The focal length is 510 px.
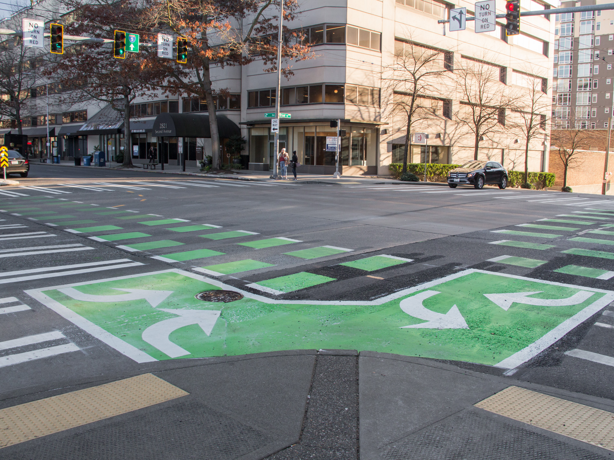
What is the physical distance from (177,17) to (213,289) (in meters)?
31.0

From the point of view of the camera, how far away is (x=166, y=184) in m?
26.9

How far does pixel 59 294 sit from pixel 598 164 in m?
65.6

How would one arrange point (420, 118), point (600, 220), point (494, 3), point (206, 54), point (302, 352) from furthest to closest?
point (420, 118) > point (206, 54) > point (494, 3) > point (600, 220) > point (302, 352)

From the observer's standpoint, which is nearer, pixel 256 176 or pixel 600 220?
pixel 600 220

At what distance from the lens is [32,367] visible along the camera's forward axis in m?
4.55

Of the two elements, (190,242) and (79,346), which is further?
(190,242)

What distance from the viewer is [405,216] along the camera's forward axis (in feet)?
49.3

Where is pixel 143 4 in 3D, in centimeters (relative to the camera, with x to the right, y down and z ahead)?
(-1282, -1771, 4000)

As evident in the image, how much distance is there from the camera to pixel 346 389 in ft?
13.3

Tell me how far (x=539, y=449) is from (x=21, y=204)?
17.9m

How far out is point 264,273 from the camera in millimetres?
8065

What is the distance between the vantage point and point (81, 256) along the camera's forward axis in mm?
9182

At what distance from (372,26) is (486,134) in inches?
701

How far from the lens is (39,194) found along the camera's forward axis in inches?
820

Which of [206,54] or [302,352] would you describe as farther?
[206,54]

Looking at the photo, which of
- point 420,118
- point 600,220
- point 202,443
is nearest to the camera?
point 202,443

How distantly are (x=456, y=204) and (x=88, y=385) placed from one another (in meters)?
16.8

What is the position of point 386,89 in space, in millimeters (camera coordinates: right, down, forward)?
(6182, -10929, 39450)

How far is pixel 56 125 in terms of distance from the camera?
7263 centimetres

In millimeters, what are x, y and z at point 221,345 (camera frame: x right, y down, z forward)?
(-859, 1161, 5114)

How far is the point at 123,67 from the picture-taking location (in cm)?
3766

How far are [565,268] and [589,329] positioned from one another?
3177 mm
